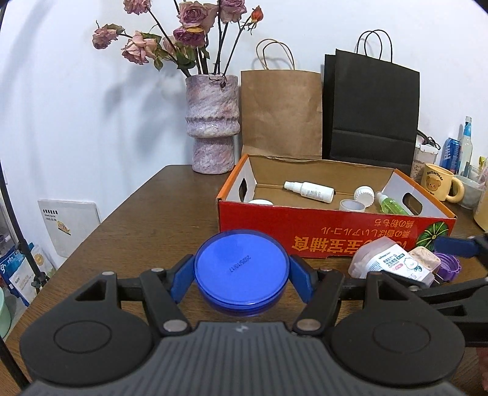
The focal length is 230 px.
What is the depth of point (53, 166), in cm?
68.8
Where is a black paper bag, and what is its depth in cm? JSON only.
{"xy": [370, 102], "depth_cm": 44.1}
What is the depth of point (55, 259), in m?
0.922
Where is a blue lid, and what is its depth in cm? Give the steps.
Position in the image: (241, 267)
Endpoints: (194, 270), (288, 270)
Span in pixels = 288 - 194 = 94 px
Real span ≈ 6.0 cm
Depth = focal length × real span / span in pixels = 230 × 6.0 / 94 = 14.7 cm
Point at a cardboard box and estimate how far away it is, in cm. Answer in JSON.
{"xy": [309, 227], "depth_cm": 24.2}
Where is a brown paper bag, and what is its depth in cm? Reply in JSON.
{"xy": [282, 102], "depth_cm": 50.9}
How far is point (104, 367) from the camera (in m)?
0.036
